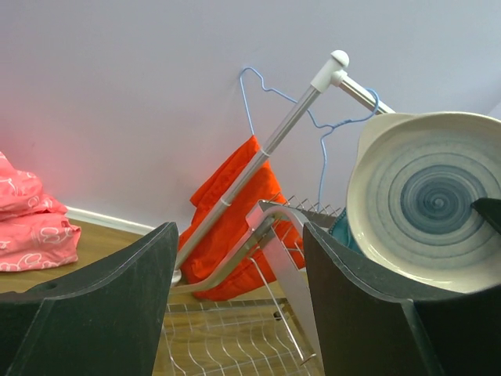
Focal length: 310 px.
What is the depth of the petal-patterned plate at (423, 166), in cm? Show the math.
Physical span ≈ 12.2 cm
Opposite edges: (347, 202), (471, 202)
Span in pixels = 471 - 347 = 124 px
Distance from the camera = focal length · physical span / span in pixels = 310 · 12.2 / 124 = 30.5 cm
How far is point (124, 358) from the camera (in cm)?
8.8
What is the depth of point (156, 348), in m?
0.117
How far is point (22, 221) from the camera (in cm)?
52.1
